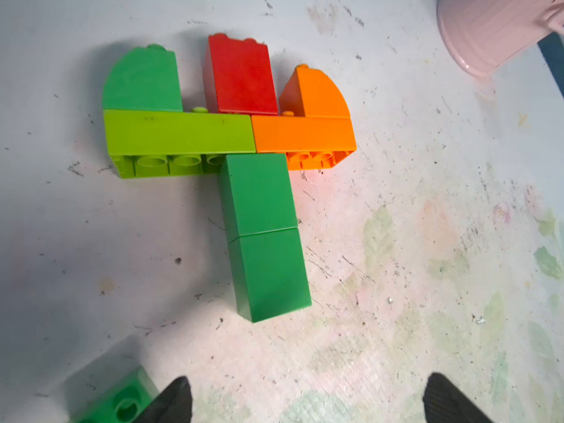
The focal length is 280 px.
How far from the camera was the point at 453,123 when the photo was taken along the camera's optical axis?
255mm

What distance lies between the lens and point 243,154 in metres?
0.142

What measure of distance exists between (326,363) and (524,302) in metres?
0.222

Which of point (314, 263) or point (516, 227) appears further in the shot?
point (516, 227)

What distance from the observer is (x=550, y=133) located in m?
0.321

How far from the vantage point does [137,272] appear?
0.483 feet

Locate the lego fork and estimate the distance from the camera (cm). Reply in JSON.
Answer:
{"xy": [238, 145], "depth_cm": 14.2}

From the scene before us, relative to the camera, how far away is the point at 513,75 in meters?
0.310

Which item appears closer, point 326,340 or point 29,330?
point 29,330

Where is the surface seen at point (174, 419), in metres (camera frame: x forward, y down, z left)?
(0.081, 0.055, 0.030)

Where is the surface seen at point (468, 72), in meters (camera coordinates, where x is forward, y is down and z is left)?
(0.272, -0.131, -0.190)

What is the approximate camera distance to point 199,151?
13.4cm

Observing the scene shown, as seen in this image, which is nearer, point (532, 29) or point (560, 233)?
point (532, 29)

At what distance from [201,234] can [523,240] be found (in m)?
0.310

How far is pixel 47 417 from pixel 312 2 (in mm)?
277

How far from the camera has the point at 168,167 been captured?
14.8 centimetres

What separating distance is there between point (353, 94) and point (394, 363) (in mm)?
188

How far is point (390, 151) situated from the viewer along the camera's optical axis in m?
0.220
